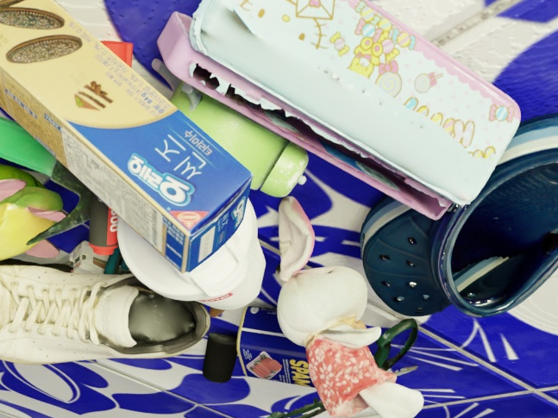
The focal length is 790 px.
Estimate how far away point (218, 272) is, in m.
0.558
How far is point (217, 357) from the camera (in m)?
0.986
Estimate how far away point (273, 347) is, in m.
0.841
